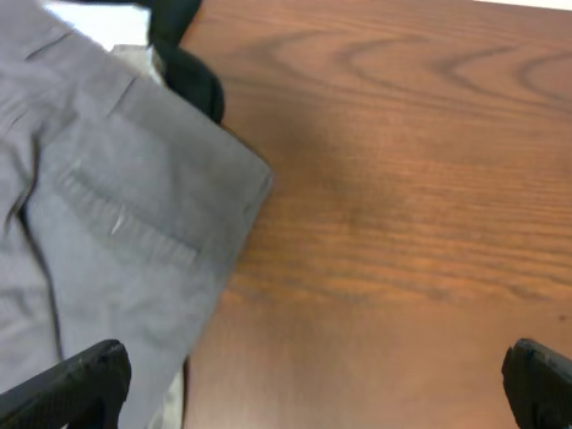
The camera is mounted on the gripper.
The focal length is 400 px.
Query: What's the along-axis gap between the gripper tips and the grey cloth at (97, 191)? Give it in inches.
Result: 8.3 inches
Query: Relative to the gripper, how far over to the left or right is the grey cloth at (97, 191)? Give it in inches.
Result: 6.7 inches to the left
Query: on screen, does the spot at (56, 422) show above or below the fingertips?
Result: below
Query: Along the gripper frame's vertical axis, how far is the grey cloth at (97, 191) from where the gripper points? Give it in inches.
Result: 1.6 inches down
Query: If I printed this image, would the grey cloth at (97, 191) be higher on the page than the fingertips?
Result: yes
